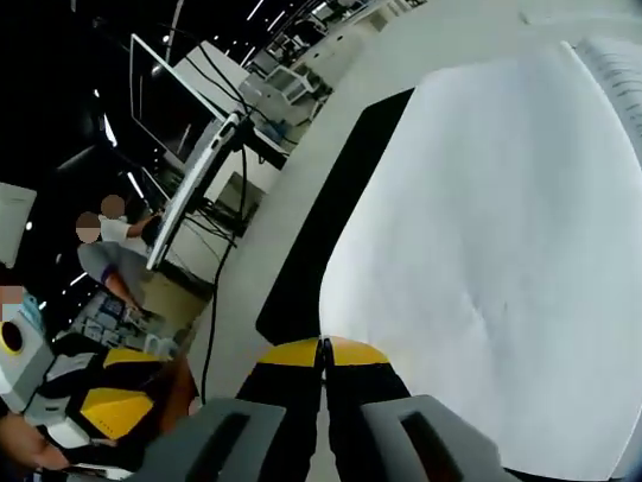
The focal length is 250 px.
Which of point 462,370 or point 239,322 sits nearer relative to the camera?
point 462,370

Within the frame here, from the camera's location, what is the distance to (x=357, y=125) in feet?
1.014

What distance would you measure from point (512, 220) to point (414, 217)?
6.5cm

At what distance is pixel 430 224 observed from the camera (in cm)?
14.3

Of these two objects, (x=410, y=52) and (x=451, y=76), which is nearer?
(x=451, y=76)

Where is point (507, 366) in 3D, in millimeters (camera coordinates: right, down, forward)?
(76, 52, 71)

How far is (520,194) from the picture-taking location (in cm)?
10.2

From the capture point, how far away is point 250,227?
0.406m

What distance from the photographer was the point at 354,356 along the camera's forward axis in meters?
0.094

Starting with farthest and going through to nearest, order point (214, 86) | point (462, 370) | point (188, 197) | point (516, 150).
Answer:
point (214, 86), point (188, 197), point (516, 150), point (462, 370)

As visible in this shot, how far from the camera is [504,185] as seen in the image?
112 millimetres

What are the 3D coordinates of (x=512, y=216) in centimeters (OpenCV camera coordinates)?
(9.9, -1.1, 10.2)

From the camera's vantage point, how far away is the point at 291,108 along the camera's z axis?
3.010m

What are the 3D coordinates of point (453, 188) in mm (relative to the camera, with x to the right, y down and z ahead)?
(85, -33, 141)

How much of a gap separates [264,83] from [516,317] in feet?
11.875

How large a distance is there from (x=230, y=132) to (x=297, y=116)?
3.165m

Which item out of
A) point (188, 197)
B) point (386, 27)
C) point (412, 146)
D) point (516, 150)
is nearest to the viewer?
point (516, 150)

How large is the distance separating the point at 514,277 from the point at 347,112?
36.4 cm

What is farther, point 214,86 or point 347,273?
point 214,86

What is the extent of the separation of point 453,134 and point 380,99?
186 millimetres

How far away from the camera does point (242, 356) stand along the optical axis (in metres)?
0.226

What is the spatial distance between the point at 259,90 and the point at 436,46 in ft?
11.272

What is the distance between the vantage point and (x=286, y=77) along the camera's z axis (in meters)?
2.574
